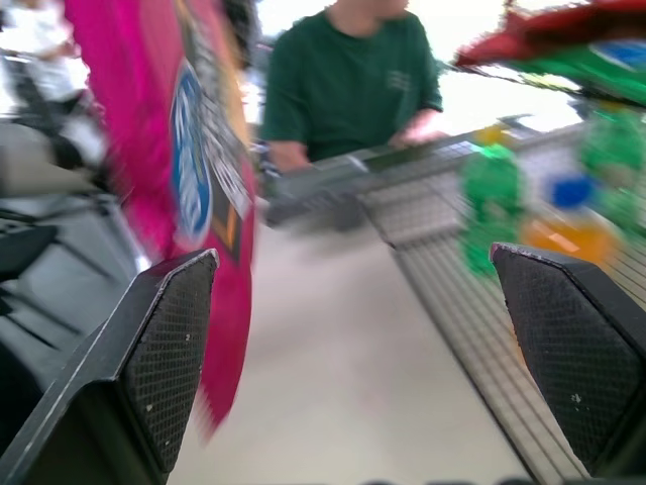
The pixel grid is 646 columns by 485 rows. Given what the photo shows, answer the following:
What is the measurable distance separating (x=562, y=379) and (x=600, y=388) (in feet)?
0.03

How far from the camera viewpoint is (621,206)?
0.39 m

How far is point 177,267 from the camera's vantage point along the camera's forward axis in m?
0.08

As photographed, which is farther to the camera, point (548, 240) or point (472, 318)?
point (472, 318)

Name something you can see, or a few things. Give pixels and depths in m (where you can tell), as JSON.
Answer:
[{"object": "bag", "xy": [193, 182]}, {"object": "green shirt", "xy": [353, 82], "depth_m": 0.897}]

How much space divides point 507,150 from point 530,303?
328 mm

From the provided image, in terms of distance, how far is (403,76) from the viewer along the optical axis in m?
0.92

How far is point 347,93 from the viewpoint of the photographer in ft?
2.95

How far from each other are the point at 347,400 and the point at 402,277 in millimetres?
168

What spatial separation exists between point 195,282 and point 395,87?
93.2 cm

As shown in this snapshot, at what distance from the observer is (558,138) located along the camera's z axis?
582mm

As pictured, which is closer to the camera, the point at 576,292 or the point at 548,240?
the point at 576,292

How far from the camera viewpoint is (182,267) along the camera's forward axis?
7.9 cm

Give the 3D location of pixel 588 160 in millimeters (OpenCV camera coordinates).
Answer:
(266, -80, 387)

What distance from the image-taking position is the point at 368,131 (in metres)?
0.93

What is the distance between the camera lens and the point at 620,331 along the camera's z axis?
0.202 ft

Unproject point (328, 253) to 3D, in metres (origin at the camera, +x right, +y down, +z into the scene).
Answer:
(0.015, 0.014, 0.524)

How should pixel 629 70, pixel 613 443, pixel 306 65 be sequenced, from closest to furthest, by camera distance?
1. pixel 613 443
2. pixel 629 70
3. pixel 306 65
